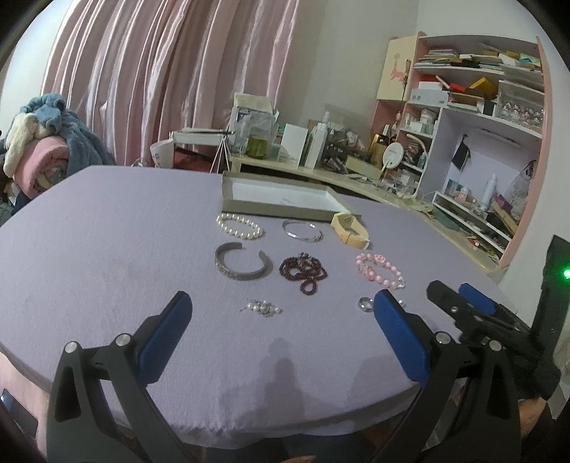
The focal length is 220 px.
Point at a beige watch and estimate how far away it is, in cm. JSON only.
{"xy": [353, 237], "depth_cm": 37.4}
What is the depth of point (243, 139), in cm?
87.4
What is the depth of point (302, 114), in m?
1.21
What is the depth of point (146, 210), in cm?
32.5
